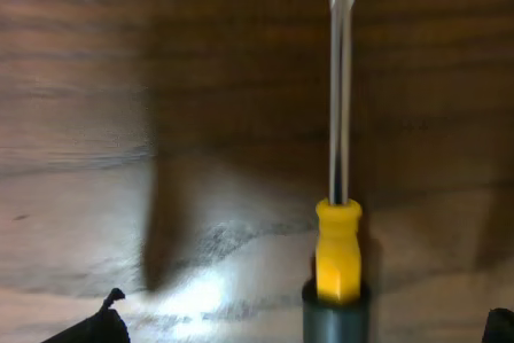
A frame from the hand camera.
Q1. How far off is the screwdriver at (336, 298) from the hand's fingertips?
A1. 0.6 in

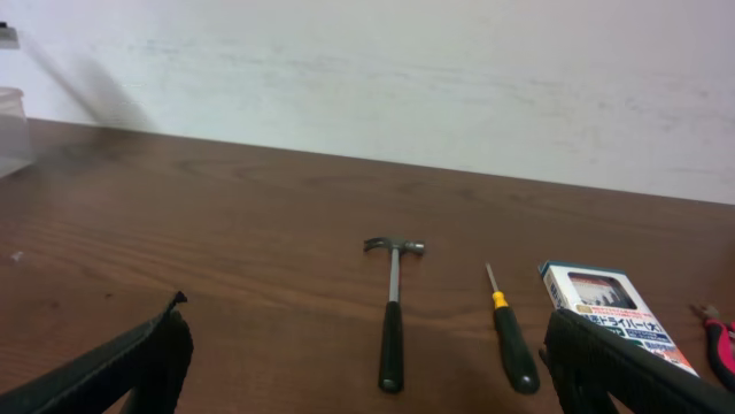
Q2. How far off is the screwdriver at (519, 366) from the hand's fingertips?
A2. 9.3 in

